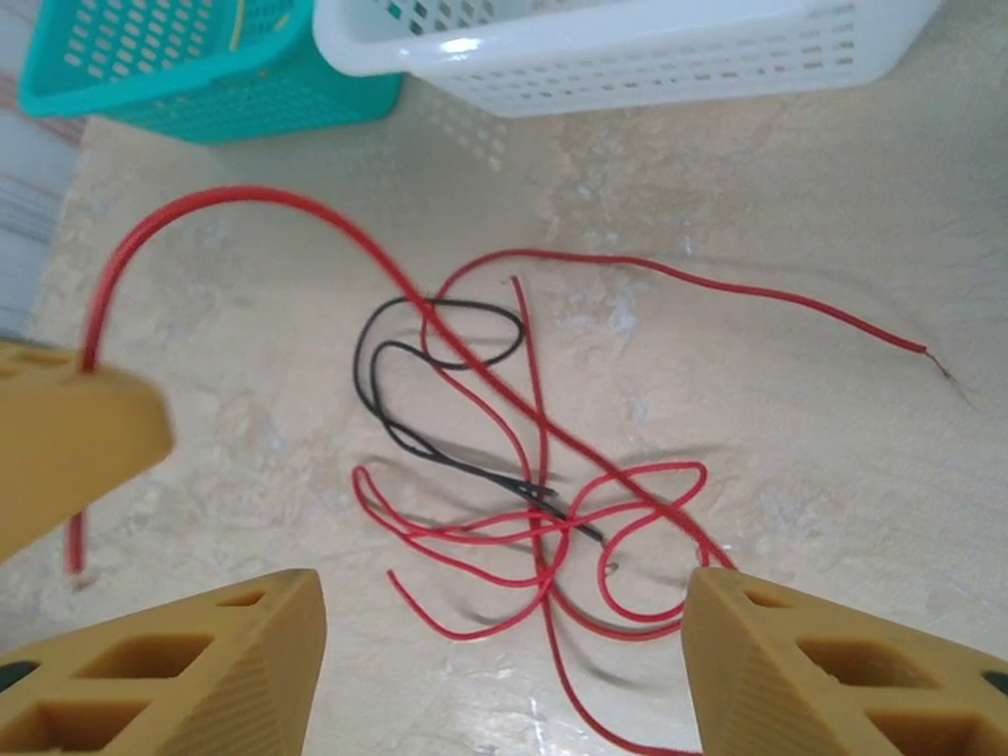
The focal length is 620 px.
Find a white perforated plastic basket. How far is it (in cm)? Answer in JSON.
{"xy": [509, 55], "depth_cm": 22.2}
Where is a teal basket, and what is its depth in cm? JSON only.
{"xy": [205, 71], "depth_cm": 30.6}
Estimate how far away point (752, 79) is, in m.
0.258
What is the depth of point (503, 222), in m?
0.333
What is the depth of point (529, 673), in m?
0.276
